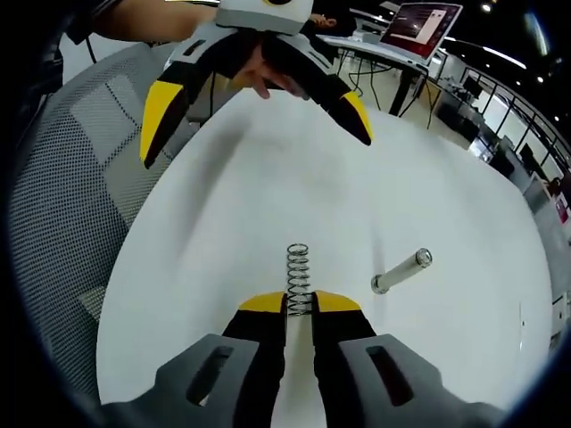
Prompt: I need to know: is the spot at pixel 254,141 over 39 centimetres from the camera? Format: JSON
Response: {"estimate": false}

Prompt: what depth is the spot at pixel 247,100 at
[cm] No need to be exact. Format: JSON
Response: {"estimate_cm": 31}

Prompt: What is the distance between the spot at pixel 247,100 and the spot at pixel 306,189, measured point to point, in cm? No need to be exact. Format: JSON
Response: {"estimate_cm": 26}

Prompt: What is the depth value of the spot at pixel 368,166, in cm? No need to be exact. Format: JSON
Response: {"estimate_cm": 22}

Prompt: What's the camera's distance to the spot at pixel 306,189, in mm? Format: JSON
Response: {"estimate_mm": 183}

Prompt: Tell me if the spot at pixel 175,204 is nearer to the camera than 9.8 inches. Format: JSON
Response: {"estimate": true}

